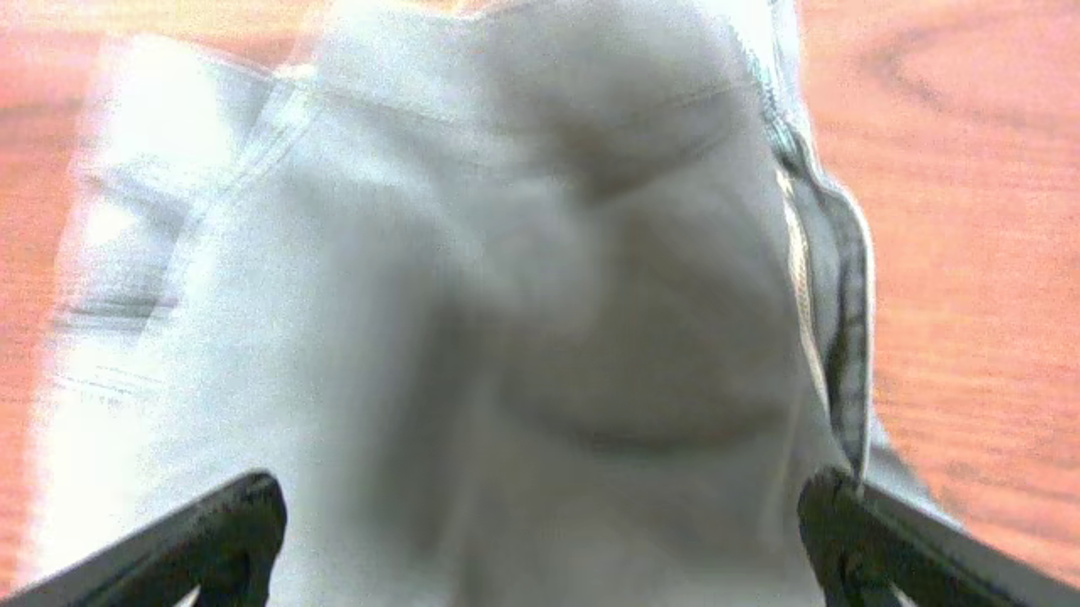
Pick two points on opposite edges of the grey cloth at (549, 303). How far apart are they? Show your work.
Actual span ≈ 32.9 cm
Opposite edges: (66, 303), (842, 303)
Span in pixels = 842 - 66 = 776 px
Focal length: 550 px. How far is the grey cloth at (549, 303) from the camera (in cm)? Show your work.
Distance = focal length · actual span / span in pixels = 550 · 32.9 / 776 = 23.3 cm
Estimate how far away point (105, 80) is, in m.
0.293
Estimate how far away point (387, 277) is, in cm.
22.7
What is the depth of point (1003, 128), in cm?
22.4
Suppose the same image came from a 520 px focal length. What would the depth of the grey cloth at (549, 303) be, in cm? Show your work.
Distance = focal length · actual span / span in pixels = 520 · 32.9 / 776 = 22.0 cm
